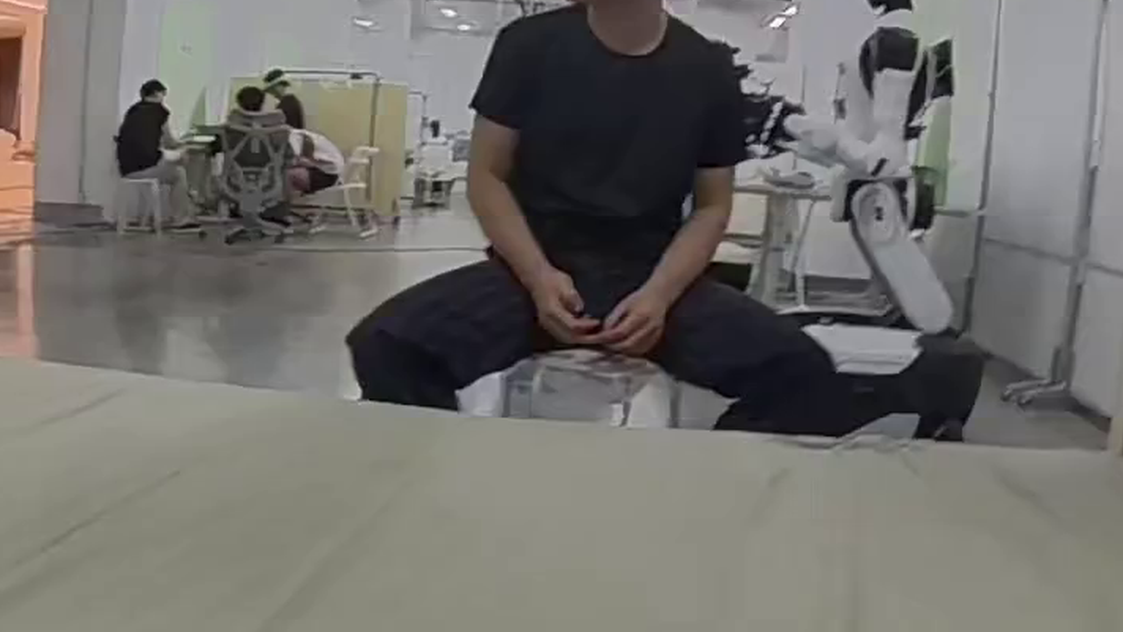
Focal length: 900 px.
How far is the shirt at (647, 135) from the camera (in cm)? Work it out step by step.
Actual size ~ 40.6 cm
Edge pixels: (518, 135), (743, 135)
Size in the image = 743 - 518 = 225 px
Distance from the camera = focal length * actual size / size in the image = 900 * 40.6 / 225 = 162.4 cm
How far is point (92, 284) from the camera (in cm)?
435.5
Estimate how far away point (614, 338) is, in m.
1.47
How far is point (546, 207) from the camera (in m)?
1.57
